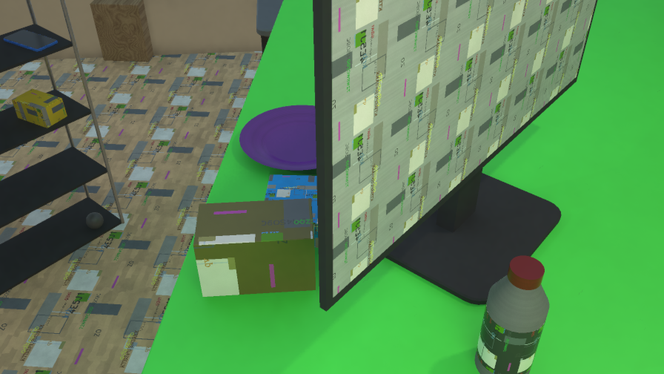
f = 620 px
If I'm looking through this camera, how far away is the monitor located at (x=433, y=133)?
Around 0.594 meters.
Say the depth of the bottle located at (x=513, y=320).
Around 0.557 meters.
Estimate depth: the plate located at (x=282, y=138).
Around 0.961 meters.
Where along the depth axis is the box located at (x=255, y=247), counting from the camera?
Around 0.668 meters.
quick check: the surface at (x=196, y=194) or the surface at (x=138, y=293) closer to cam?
The surface at (x=138, y=293).
